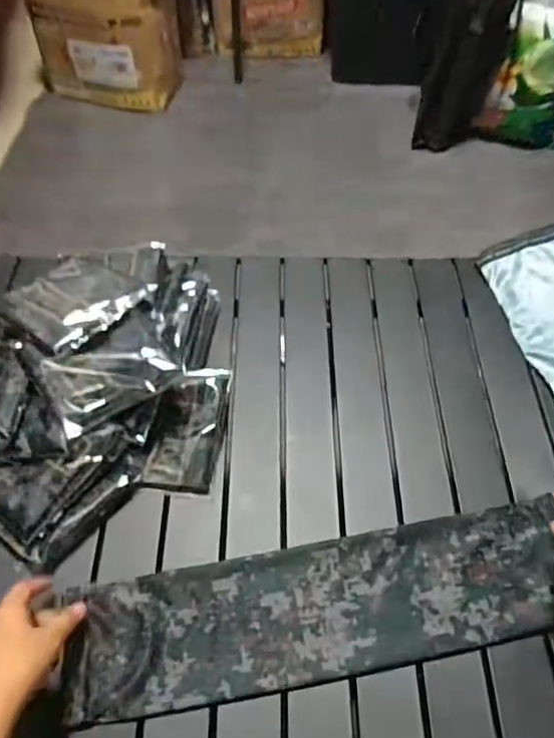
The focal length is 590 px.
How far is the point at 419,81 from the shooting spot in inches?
78.61

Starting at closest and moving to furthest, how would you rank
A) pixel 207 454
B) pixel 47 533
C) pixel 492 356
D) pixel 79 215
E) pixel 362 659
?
pixel 362 659
pixel 47 533
pixel 207 454
pixel 492 356
pixel 79 215

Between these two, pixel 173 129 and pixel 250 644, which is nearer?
pixel 250 644

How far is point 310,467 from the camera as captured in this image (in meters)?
0.612

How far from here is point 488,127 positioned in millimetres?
1743

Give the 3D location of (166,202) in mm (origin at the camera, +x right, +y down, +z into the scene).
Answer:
(-341, -512, 1888)

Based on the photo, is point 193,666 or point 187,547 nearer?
point 193,666

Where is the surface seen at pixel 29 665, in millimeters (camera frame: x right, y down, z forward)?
(-171, 206, 401)

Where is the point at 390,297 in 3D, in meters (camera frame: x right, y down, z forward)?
(0.149, -0.091, 0.765)

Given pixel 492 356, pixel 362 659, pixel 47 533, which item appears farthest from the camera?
pixel 492 356

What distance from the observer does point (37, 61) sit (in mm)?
2018

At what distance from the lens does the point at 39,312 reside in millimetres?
625

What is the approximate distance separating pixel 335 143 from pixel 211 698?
173.9cm

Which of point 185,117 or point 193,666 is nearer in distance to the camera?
point 193,666

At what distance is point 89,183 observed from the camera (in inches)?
69.47

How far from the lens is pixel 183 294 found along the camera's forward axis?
0.691 m

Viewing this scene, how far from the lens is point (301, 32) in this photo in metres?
1.991

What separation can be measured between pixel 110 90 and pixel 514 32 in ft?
3.751

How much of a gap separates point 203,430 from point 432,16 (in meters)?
1.778

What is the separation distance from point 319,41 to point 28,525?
6.371 feet

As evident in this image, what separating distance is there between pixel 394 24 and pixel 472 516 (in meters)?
1.824

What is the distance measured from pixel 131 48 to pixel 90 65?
149mm

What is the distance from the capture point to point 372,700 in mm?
474
